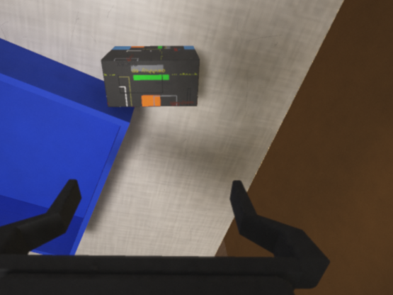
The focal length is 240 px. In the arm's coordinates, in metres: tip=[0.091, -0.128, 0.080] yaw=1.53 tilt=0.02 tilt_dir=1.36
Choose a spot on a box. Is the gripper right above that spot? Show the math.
Box: pixel (151, 76)
Spot straight below the gripper: (161, 90)
Gap right in the picture ~ -0.006 m
Gap up in the picture ~ 0.034 m
Picture right, in the arm's axes = (cos(yaw), sin(yaw)) = (cos(1.53), sin(1.53)) = (0.041, 0.999)
Picture up, in the arm's axes = (-sin(yaw), cos(yaw)) = (-0.999, 0.041)
Move = gap right * picture right + gap up * picture up = -0.006 * (0.041, 0.999) + 0.034 * (-0.999, 0.041) = (-0.034, -0.005) m
Target = tip + move = (0.091, -0.128) + (-0.034, -0.005) = (0.057, -0.133) m
Length of the move = sqrt((-0.034)**2 + (-0.005)**2) = 0.034 m
Lined up (within 0.02 m)? 0.034 >= 0.02, so no
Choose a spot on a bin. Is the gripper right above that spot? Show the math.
Bin: pixel (21, 136)
Spot straight below the gripper: (161, 90)
Gap right in the picture ~ -0.170 m
Gap up in the picture ~ -0.057 m
Picture right, in the arm's axes = (cos(yaw), sin(yaw)) = (cos(1.53), sin(1.53)) = (0.041, 0.999)
Picture up, in the arm's axes = (-sin(yaw), cos(yaw)) = (-0.999, 0.041)
Move = gap right * picture right + gap up * picture up = -0.170 * (0.041, 0.999) + (-0.057) * (-0.999, 0.041) = (0.050, -0.172) m
Target = tip + move = (0.091, -0.128) + (0.050, -0.172) = (0.141, -0.300) m
Length of the move = sqrt(0.050**2 + (-0.172)**2) = 0.179 m
Lined up (within 0.02 m)? 0.179 >= 0.02, so no
